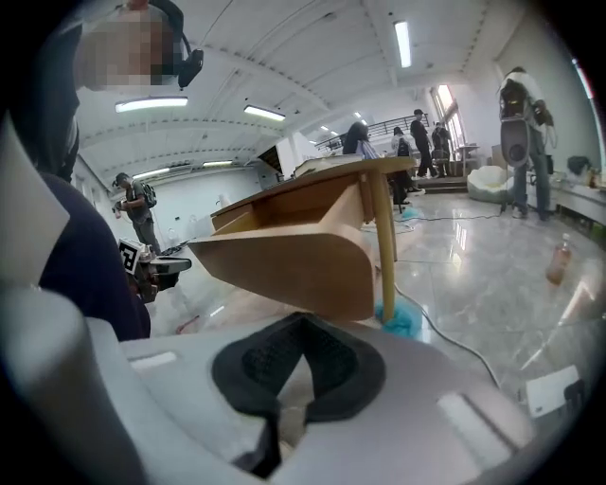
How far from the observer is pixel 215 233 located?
1.160ft

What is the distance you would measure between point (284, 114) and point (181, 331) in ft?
16.132

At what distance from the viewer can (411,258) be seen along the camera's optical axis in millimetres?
654

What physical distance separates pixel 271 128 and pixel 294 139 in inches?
33.59

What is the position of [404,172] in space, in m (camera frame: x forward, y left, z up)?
(1.440, -1.232, 0.844)

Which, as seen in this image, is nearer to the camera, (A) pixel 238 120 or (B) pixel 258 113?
(B) pixel 258 113

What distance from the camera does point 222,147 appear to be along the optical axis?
403.9 cm

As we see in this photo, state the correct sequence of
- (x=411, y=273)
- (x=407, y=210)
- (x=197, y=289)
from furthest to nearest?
(x=407, y=210) → (x=197, y=289) → (x=411, y=273)

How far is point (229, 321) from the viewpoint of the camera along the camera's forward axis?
0.548m

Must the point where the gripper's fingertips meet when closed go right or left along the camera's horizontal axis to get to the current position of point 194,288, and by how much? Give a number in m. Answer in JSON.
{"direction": "left", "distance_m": 0.867}

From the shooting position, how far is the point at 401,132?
224.8cm

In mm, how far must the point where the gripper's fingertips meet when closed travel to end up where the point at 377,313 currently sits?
449

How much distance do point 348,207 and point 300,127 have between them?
5.153 m

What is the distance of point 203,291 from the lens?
2.882 ft

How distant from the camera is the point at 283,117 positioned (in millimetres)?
3001

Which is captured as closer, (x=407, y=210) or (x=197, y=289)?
(x=197, y=289)

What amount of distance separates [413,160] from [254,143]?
5.951 meters

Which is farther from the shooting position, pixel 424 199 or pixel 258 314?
pixel 424 199

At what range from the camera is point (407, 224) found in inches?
43.08

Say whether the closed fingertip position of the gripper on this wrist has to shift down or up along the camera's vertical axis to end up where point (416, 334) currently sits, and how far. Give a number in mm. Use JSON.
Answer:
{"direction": "down", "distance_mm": 214}

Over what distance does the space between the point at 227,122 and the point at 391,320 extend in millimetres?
4804

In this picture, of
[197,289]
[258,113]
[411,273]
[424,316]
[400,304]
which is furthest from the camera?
[258,113]

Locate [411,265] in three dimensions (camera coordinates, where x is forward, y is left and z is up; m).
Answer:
(0.596, -0.522, -0.116)

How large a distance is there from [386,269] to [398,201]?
1739mm

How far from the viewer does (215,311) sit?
2.097 feet

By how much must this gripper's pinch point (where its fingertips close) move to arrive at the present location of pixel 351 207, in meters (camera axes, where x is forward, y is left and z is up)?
(0.108, -0.082, 0.106)

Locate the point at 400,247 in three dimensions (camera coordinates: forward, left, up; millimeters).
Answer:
(788, -593, -36)
